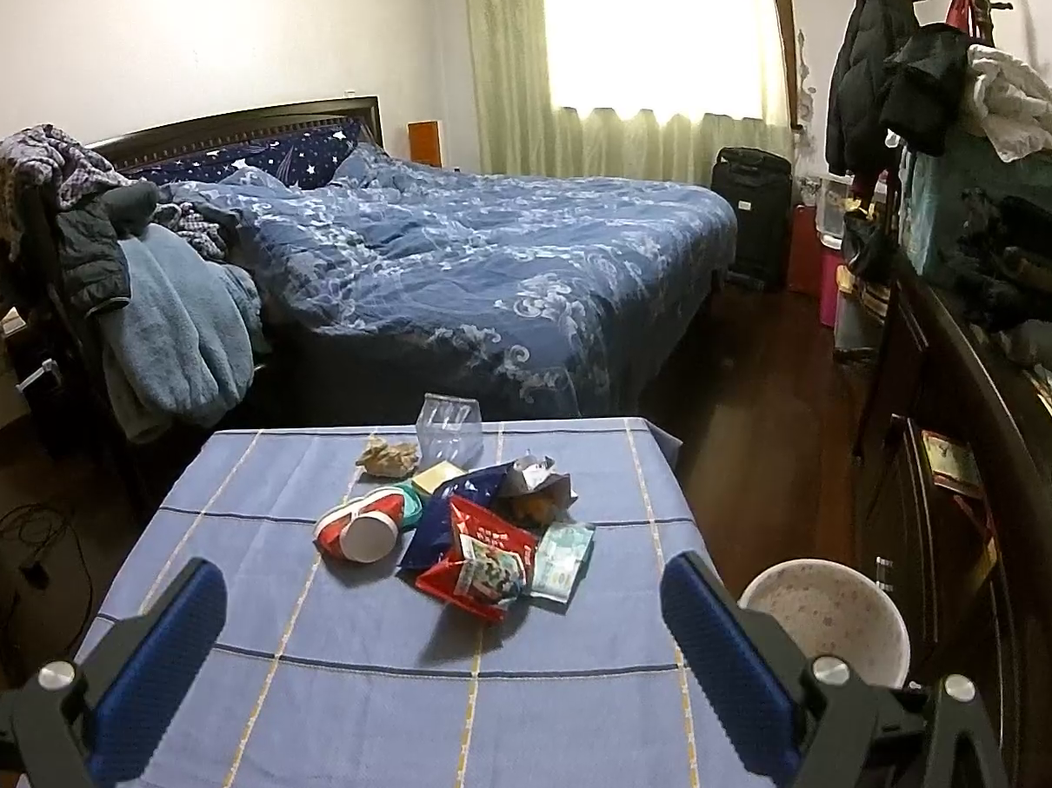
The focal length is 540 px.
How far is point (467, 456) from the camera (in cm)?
60.3
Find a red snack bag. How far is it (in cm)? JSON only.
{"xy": [475, 564], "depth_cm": 38.8}
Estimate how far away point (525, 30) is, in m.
2.808
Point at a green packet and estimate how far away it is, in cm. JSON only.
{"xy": [563, 559], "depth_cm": 43.8}
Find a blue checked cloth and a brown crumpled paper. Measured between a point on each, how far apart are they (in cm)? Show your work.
Blue checked cloth: pixel (357, 741), depth ≈ 31.4 cm
Brown crumpled paper: pixel (389, 458), depth ≈ 57.2 cm
Difference across the image ≈ 17.6 cm
Depth difference = 57.2 - 31.4 = 25.8 cm
Straight-line distance = sqrt(difference across the image^2 + depth difference^2) = sqrt(17.6^2 + 25.8^2) = 31.2 cm
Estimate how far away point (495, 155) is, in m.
3.407
